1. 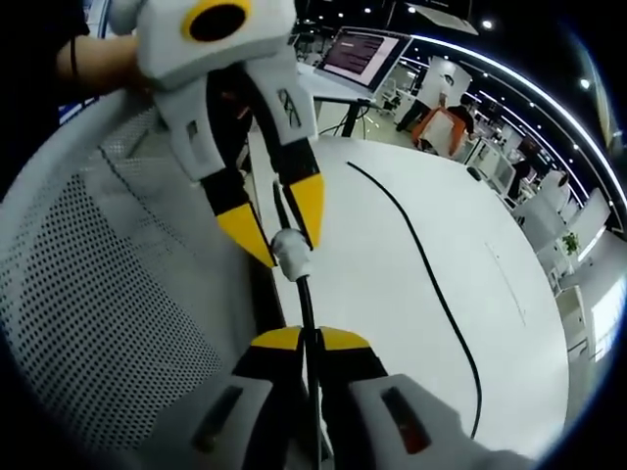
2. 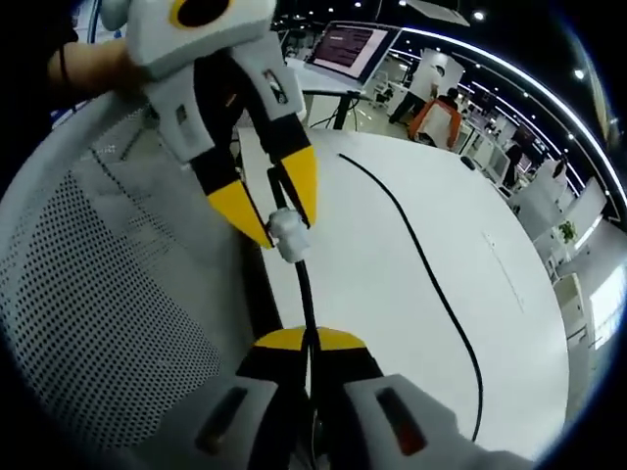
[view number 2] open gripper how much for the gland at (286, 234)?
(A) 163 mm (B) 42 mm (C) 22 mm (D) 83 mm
(C) 22 mm

